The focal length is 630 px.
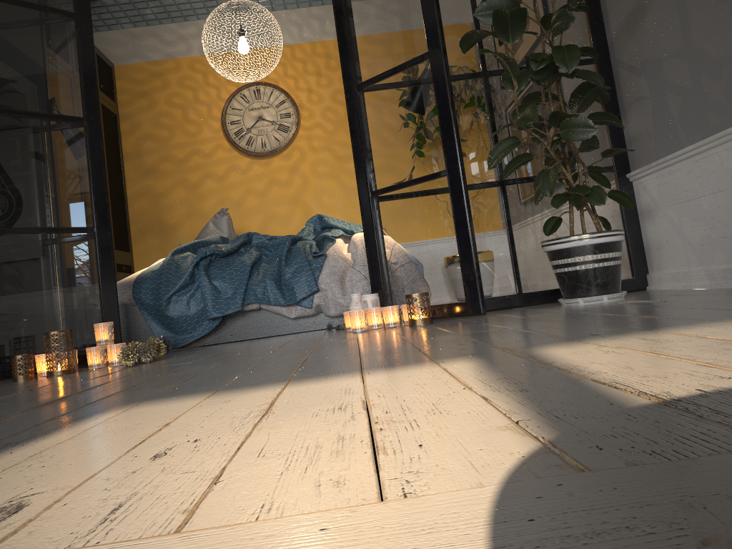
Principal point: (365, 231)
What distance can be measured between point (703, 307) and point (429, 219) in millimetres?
1355

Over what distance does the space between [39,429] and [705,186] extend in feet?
8.30

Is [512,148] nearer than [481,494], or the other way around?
[481,494]

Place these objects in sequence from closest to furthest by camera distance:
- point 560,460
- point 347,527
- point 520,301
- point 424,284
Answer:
point 347,527, point 560,460, point 424,284, point 520,301

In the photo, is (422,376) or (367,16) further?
(367,16)

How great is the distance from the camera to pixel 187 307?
11.5ft

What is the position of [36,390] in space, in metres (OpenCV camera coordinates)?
(-1.06, 0.52, 2.04)

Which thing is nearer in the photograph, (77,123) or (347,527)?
(347,527)

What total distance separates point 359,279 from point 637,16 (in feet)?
6.27

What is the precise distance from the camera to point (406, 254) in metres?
3.03

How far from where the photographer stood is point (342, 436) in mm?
740

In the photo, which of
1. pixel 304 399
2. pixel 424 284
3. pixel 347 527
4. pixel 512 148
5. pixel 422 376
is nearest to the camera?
pixel 347 527

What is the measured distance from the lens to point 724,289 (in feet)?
7.93

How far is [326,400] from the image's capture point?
1.03 m

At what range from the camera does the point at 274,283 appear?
3541 millimetres

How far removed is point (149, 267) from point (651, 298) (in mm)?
2755

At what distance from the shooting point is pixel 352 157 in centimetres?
594

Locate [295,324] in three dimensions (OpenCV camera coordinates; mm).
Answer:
(-404, 538, 3631)

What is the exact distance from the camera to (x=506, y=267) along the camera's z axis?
3194 millimetres

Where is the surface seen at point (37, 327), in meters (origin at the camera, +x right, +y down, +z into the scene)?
(-1.48, 0.43, 2.84)

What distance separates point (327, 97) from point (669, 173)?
3.71 m

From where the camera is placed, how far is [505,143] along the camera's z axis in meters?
2.76

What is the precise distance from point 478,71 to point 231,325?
6.41 feet
